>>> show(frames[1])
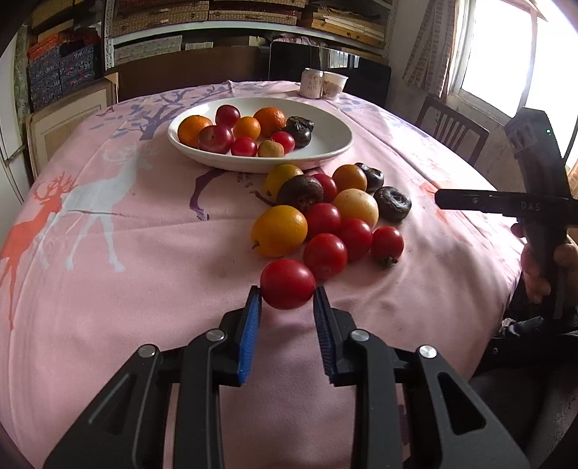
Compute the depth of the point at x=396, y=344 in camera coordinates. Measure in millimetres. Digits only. 121
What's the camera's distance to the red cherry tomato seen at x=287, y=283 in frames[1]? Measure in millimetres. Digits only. 114
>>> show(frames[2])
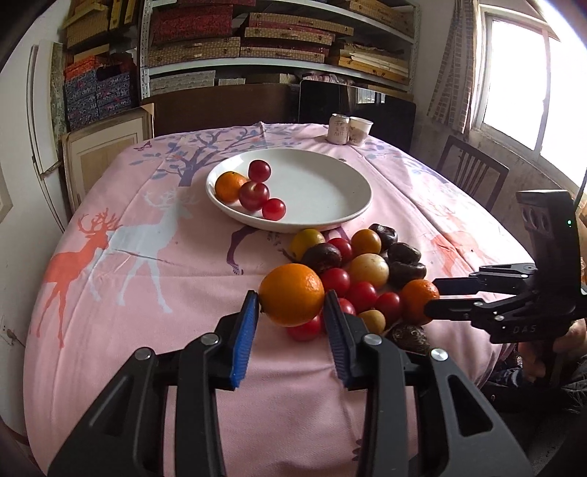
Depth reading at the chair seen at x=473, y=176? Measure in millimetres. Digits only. 766
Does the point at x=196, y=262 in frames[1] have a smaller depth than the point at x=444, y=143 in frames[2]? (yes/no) Yes.
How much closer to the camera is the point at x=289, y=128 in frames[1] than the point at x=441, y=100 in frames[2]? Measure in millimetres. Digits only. 861
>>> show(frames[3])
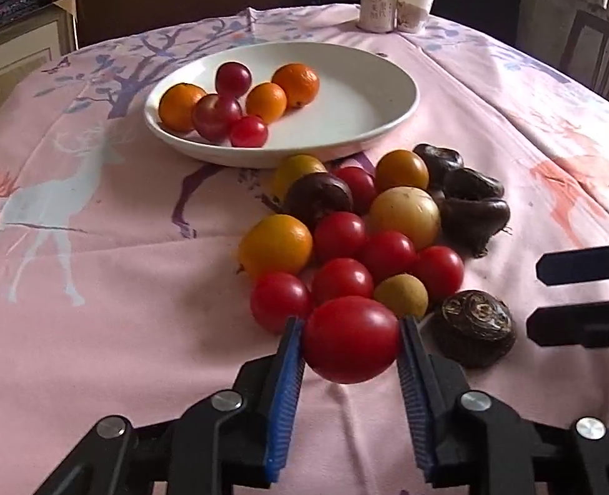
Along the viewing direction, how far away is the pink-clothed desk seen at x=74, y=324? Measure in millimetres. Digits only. 190
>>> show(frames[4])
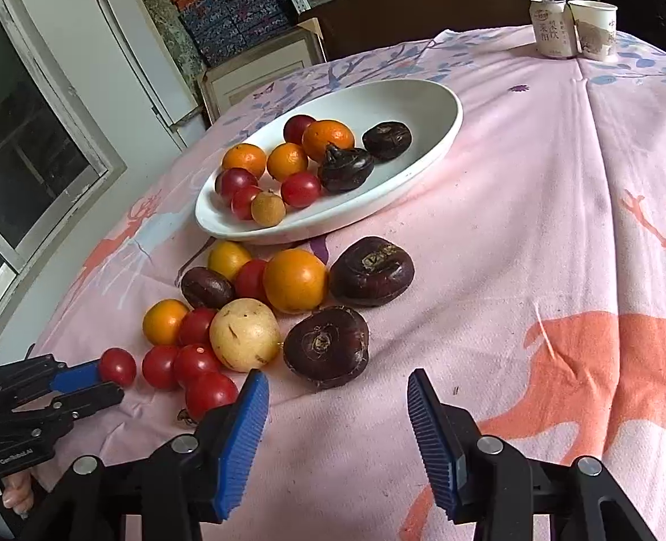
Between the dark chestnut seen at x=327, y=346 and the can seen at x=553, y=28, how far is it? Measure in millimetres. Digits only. 510
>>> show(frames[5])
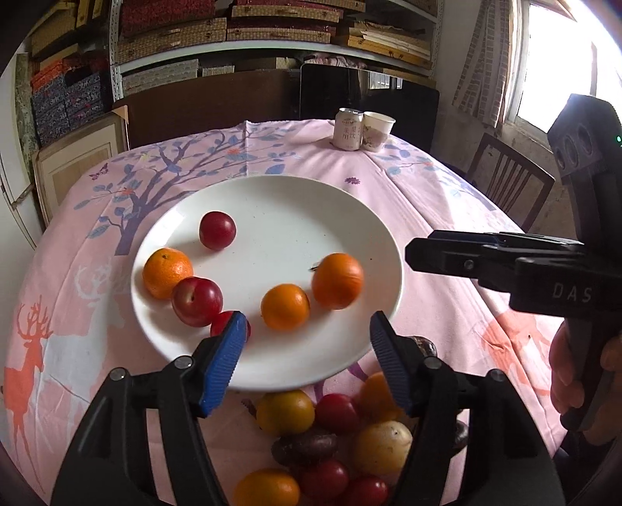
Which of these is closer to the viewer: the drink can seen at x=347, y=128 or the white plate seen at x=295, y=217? white plate
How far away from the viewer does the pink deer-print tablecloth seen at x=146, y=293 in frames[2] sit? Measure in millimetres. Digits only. 192
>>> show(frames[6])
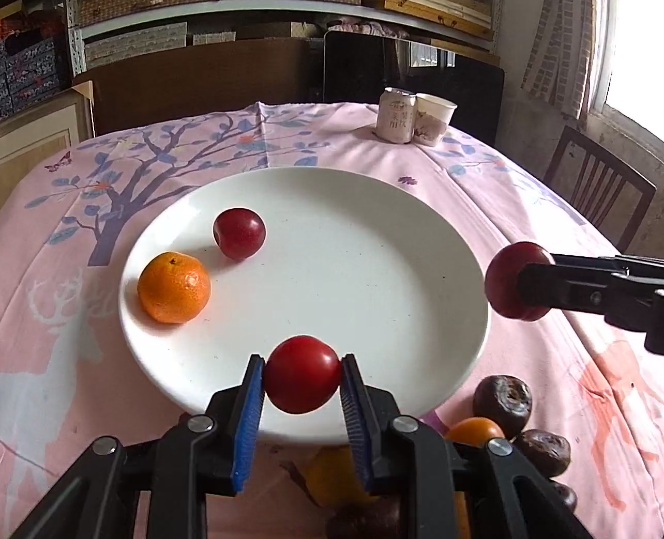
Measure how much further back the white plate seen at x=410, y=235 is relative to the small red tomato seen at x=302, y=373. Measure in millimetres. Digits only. 166
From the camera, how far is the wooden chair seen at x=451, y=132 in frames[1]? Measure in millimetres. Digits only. 772
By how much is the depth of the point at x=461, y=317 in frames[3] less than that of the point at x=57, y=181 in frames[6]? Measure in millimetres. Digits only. 176
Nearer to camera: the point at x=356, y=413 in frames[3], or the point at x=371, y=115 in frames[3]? point at x=356, y=413 in frames[3]
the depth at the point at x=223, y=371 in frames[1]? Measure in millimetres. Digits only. 63
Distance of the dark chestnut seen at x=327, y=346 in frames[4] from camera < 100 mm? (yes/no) No.
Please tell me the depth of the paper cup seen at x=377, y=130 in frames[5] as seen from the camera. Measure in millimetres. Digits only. 465
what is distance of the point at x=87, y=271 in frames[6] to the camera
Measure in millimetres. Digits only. 219
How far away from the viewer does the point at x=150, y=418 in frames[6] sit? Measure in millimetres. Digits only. 146
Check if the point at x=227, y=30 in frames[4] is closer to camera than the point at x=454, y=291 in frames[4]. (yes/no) No.
